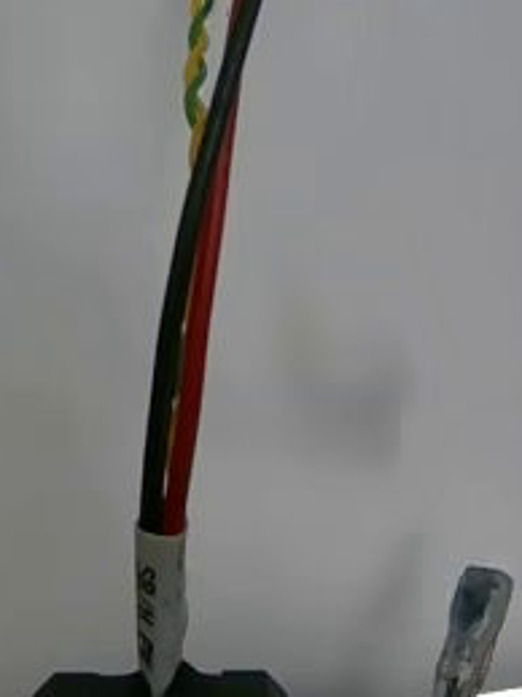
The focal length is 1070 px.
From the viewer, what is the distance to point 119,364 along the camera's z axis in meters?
0.173

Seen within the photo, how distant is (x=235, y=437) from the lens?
0.180 m

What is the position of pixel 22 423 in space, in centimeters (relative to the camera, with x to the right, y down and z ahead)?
(-3.9, 1.2, 17.6)

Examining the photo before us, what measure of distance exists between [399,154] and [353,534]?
67 mm

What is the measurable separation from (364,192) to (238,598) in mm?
77

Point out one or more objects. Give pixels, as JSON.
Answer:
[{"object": "red-and-black cable", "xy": [208, 213]}, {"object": "white sleeve", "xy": [162, 585]}]

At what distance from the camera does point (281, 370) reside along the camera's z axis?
17.5 centimetres

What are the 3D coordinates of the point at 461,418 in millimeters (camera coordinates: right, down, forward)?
(33, 11, 182)

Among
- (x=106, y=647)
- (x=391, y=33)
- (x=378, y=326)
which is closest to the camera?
(x=391, y=33)

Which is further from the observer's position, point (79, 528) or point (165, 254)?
point (79, 528)

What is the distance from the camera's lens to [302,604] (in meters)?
0.196

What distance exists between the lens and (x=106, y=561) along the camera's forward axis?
7.44 inches

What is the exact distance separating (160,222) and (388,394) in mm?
48

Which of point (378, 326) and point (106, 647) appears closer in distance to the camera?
point (378, 326)

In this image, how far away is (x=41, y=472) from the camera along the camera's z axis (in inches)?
7.10

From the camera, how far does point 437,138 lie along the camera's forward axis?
160 mm

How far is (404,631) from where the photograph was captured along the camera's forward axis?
0.200 meters

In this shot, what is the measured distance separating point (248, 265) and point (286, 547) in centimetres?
5.3
